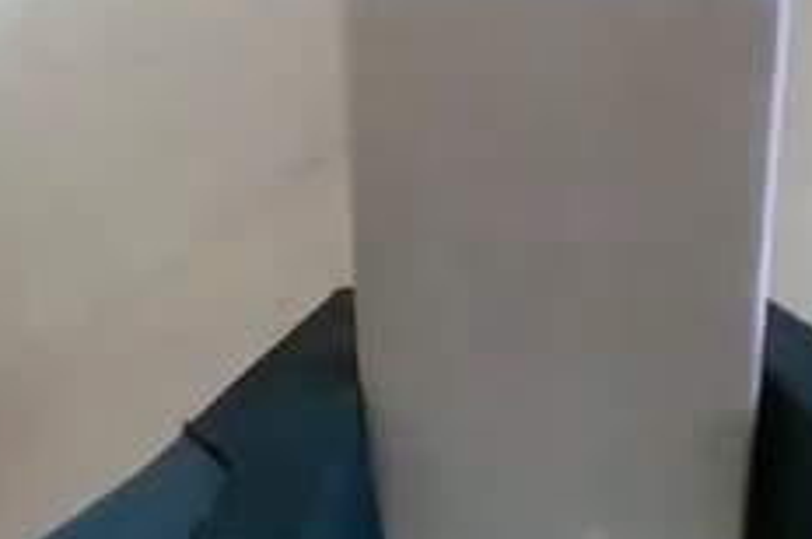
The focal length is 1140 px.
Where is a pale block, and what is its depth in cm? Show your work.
Location: (565, 33)
Edges: (358, 311), (761, 311)
Size in the image = 761 − 358 = 403 px
True size ≈ 2.9 cm
Distance from the camera = focal length × true size / size in the image = 1140 × 2.9 / 403 = 8.2 cm
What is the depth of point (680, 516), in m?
0.086
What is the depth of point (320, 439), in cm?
7.5
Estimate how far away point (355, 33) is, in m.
0.076
